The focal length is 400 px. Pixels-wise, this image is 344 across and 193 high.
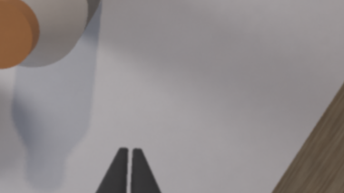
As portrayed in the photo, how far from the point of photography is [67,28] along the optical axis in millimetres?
198

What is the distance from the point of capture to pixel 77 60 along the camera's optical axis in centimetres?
32.8

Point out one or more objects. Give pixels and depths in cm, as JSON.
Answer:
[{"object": "bottle", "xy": [32, 7], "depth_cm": 17.5}]

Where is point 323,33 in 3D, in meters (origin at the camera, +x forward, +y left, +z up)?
(0.334, -0.119, 0.050)

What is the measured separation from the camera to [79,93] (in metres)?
0.340

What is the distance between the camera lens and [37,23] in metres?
0.172

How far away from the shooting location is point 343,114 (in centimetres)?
78.9

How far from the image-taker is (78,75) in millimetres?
333

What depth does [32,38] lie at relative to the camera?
0.163m

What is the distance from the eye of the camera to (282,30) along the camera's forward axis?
1.083 ft

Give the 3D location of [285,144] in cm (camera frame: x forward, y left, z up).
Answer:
(37.1, -10.0, -4.3)
